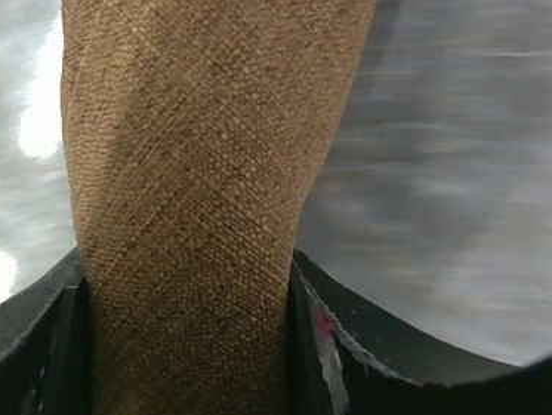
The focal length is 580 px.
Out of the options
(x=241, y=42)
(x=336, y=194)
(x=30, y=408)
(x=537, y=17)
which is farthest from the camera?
(x=336, y=194)

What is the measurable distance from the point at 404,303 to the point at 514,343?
30mm

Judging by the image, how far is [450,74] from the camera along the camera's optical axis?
13.3 centimetres

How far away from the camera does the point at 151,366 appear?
0.347 ft

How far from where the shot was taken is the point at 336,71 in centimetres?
10.7

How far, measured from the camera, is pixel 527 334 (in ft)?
0.530

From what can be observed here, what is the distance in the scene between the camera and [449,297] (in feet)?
0.519

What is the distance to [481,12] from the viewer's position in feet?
0.417

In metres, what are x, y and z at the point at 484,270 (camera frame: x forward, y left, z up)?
(0.154, -0.051, -0.015)

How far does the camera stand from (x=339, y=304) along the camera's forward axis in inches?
3.93

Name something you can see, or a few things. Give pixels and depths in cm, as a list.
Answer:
- napkin (213, 76): 9.5 cm

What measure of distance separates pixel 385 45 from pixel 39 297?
9.0 cm

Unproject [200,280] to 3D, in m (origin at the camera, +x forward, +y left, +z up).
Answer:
(0.103, 0.014, -0.013)

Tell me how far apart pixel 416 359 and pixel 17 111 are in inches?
4.55

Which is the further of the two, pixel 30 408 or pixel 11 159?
pixel 11 159

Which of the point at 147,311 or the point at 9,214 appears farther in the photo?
the point at 9,214

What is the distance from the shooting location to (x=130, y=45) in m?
0.094

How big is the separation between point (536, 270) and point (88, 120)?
11.5cm
